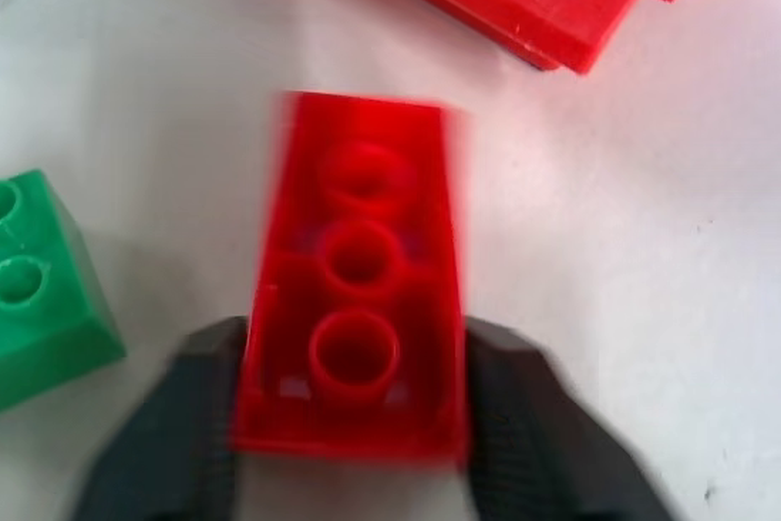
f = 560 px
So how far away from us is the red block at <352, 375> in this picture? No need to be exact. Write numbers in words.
eighty-three millimetres
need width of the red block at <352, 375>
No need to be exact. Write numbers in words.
twenty-eight millimetres
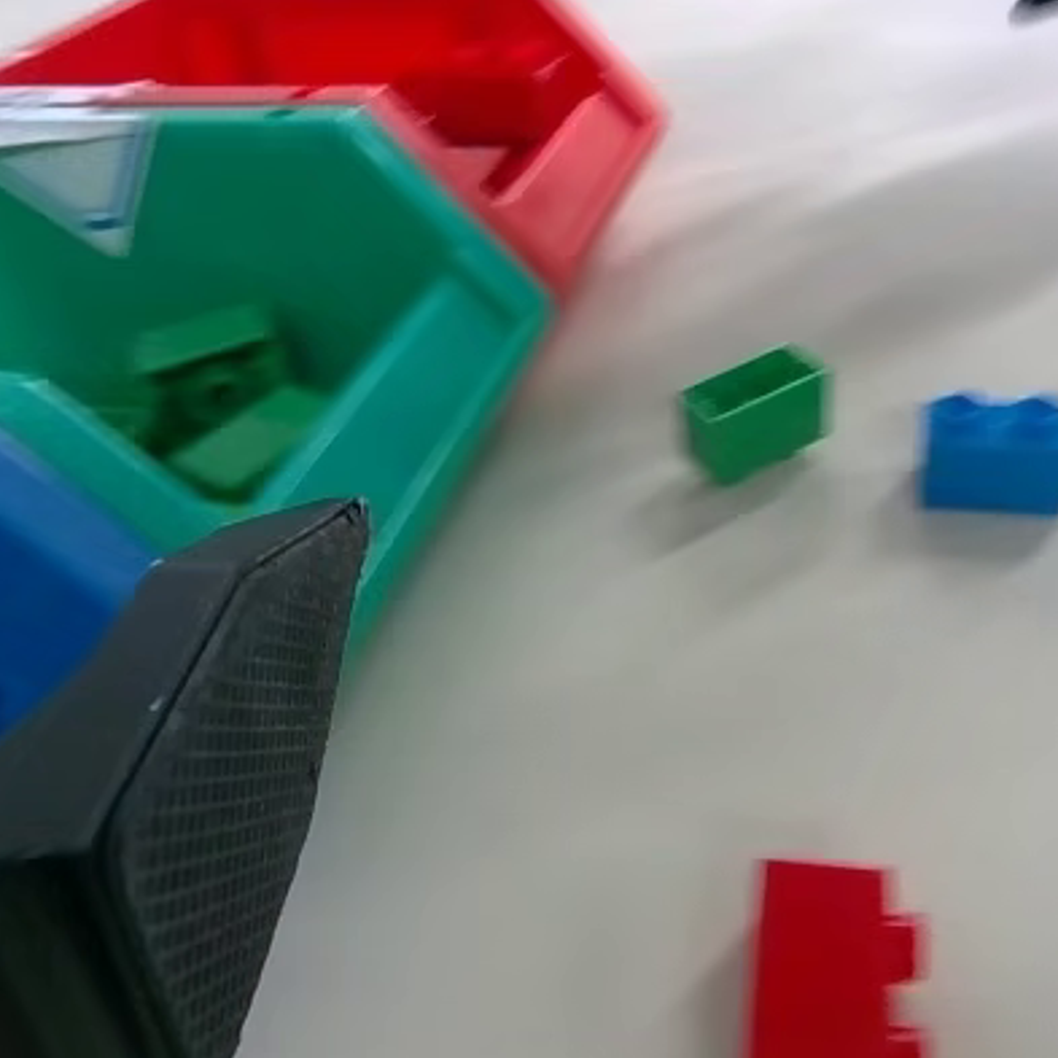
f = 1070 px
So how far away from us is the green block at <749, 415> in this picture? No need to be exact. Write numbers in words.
two hundred forty-eight millimetres
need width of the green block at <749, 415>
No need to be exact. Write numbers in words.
twenty-four millimetres
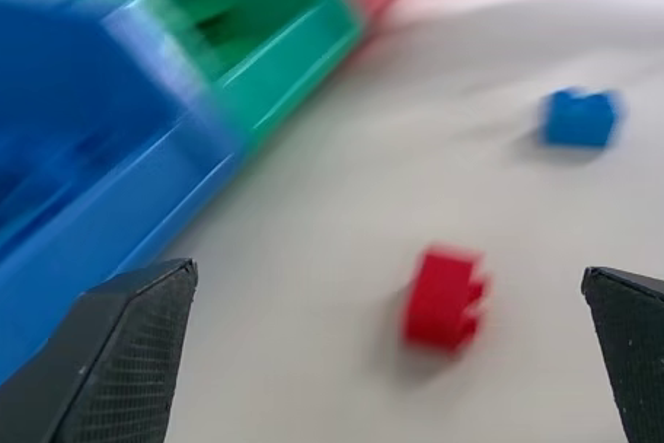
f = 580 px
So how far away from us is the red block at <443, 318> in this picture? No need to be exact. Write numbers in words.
one hundred eighty-three millimetres
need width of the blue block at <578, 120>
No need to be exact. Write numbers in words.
thirty-one millimetres
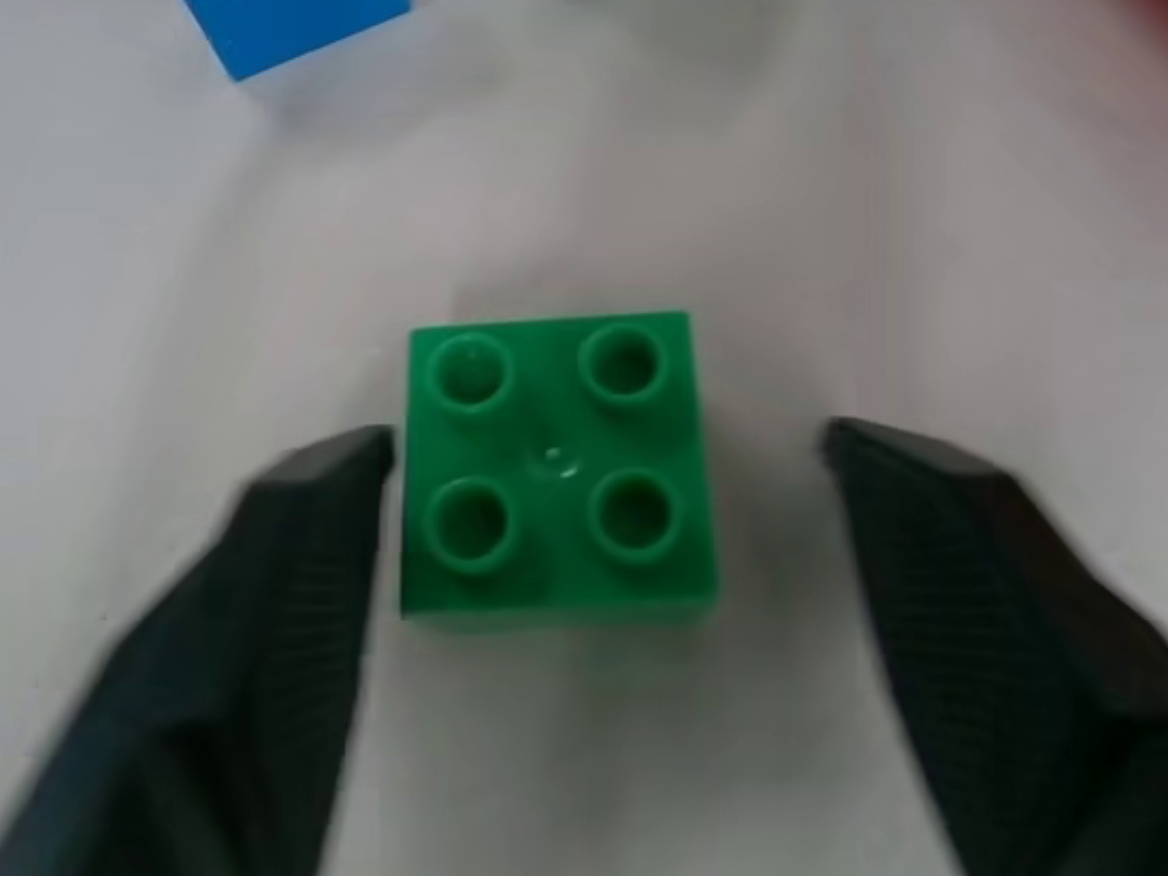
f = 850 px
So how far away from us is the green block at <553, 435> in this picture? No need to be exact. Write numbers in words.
ninety-two millimetres
